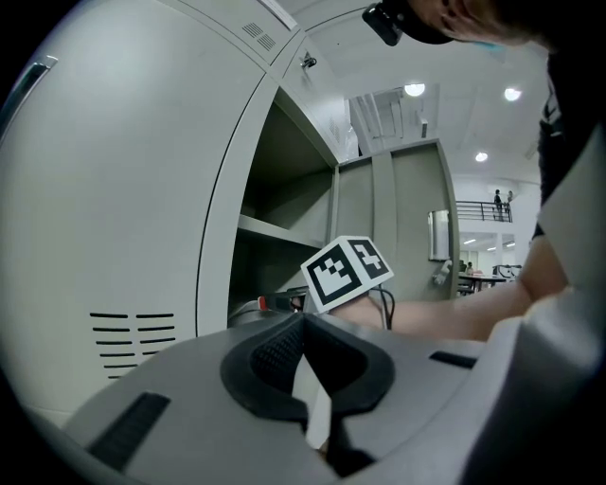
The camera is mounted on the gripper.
Prompt: Say the depth of the surface at column 427, row 199. Use cm.
Response: 21

Prompt: What's the depth of the surface at column 252, row 217 in this frame in cm?
Response: 62

Prompt: Need depth of the surface at column 404, row 296 from the camera. Use cm.
Response: 22

Prompt: What is the depth value of the surface at column 399, row 231 in cm?
Response: 24

